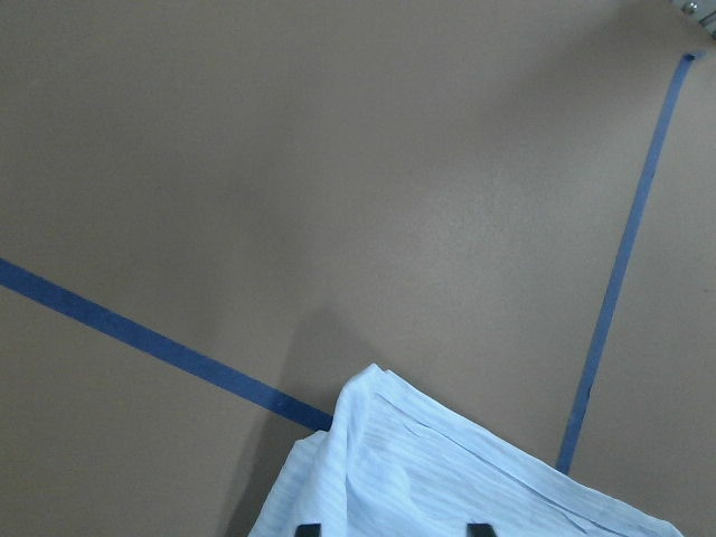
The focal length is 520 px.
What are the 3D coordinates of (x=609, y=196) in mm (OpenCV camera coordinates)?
(163, -49, 339)

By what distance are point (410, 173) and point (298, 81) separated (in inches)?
3.10

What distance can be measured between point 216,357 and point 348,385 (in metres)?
0.064

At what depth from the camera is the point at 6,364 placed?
0.216 meters

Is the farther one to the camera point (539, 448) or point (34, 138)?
point (539, 448)

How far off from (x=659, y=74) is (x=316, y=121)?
263 mm

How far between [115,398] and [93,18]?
0.592 feet

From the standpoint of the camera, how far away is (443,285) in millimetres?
290

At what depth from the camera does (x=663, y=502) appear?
0.317 m

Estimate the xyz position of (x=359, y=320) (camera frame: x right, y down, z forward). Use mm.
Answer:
(1, 25, 271)

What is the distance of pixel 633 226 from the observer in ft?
1.124

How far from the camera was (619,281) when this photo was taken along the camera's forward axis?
332 mm

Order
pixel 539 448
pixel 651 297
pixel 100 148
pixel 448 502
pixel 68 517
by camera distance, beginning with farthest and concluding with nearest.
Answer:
pixel 651 297, pixel 539 448, pixel 448 502, pixel 100 148, pixel 68 517

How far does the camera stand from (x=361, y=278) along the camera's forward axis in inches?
10.82

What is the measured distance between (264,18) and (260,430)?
0.213 m

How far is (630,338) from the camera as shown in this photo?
327 millimetres

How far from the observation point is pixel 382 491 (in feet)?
0.812

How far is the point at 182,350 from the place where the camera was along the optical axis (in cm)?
24.0

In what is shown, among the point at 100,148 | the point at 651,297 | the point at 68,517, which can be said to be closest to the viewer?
the point at 68,517

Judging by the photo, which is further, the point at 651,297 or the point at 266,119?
the point at 651,297

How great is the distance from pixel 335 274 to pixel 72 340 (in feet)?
0.407

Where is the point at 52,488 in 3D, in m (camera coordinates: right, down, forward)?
(-0.128, 0.090, 0.216)
